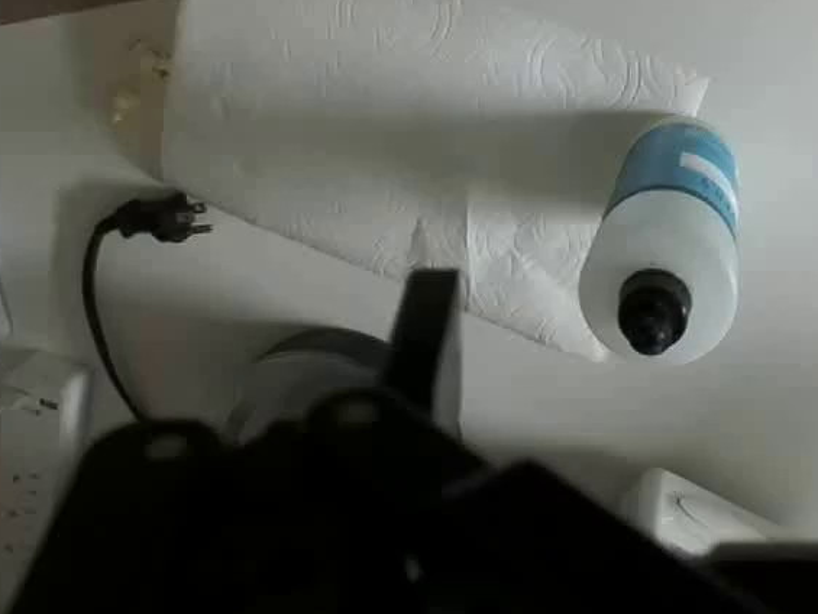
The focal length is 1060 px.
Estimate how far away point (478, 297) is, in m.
0.618
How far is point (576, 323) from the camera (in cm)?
61.2
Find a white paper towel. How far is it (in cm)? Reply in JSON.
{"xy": [401, 122], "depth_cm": 58.3}
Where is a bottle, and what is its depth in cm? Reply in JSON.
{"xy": [659, 274], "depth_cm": 39.9}
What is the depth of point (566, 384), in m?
0.629
